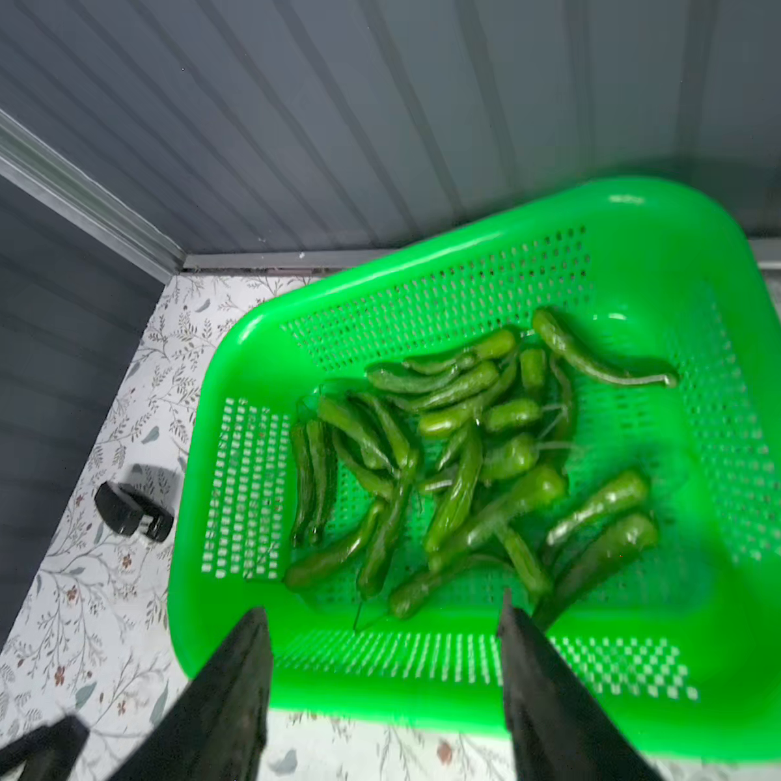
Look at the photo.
### Which way is the small green pepper seen at <312, 571> from the fingertips, left or right, and how far? Tell me briefly.
Around 6.4 cm left.

### How far to the side of the end effector does the green basket seen at <728, 646> lie? Tell me briefly.
Just about 15.9 cm right.

### How much reach is still needed along the approach axis to get level with the small green pepper seen at <312, 571>? Tell me briefly.
Around 18.7 cm to go.

